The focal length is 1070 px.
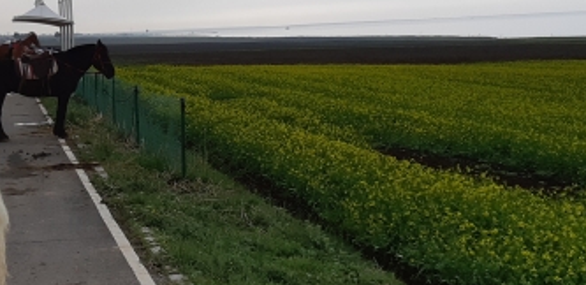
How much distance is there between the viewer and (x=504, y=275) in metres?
8.82

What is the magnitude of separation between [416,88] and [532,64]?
1074 inches

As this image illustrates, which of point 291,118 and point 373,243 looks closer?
point 373,243

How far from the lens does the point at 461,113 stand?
2487 centimetres

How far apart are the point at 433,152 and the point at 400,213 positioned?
7.92 metres

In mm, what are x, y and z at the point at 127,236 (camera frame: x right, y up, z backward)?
(-1702, -973, -10903)

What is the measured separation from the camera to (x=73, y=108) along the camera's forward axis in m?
27.8

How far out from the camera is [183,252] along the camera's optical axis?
32.3ft

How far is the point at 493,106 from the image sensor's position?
26616 millimetres

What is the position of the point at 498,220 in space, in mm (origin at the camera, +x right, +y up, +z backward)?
(2014, -768, -10782)

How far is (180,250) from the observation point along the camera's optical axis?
32.6ft

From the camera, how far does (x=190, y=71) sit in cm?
4946

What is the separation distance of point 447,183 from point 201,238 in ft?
11.2

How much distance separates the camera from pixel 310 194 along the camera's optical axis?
13.3 meters

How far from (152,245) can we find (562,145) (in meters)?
9.63

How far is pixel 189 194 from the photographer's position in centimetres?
1378

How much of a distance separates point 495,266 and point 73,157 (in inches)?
402

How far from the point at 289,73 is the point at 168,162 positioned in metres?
32.4

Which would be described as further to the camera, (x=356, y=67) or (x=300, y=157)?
(x=356, y=67)

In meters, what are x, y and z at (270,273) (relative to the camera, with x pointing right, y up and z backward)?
(-0.21, -1.16, -9.47)

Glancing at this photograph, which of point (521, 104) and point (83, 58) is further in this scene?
point (521, 104)

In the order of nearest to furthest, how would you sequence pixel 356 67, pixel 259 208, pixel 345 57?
pixel 259 208
pixel 356 67
pixel 345 57

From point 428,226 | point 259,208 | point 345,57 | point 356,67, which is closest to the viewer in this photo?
point 428,226
